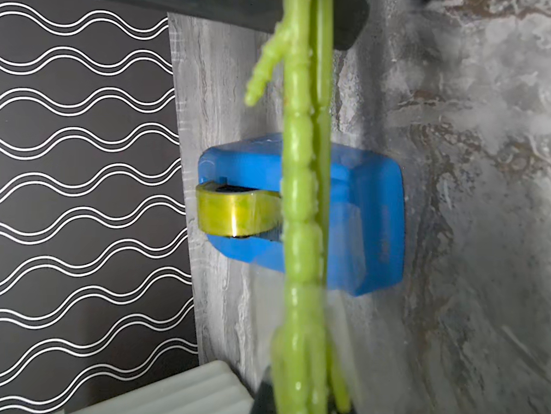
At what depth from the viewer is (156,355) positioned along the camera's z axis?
1.584ft

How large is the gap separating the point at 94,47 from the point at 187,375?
0.310 metres

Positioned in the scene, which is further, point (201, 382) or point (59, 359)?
point (59, 359)

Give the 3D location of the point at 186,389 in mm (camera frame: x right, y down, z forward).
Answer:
(-62, 120, 297)

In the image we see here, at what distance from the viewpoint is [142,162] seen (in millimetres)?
428

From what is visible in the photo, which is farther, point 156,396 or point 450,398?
point 156,396

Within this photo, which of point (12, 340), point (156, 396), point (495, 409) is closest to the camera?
point (495, 409)

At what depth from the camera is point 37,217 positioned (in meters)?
0.401

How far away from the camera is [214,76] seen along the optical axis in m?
0.301

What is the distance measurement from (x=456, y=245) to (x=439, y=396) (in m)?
0.062

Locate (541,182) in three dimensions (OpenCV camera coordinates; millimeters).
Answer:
(76, -6, 98)

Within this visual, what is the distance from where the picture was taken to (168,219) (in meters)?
0.453

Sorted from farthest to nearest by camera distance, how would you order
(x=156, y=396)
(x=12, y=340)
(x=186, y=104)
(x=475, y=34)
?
(x=12, y=340), (x=186, y=104), (x=156, y=396), (x=475, y=34)

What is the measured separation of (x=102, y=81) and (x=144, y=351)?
29.2 cm

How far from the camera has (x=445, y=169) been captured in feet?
0.409

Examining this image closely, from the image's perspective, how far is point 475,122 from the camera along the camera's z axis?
11.1cm

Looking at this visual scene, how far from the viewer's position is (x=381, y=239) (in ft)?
0.454

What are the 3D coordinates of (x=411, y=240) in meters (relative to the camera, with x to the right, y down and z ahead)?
(0.055, 0.012, 0.147)

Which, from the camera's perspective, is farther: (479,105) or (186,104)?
(186,104)

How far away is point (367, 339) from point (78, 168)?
346 millimetres

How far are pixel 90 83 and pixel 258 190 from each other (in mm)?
315

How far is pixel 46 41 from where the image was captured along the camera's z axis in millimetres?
368

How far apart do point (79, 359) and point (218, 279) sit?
0.623ft
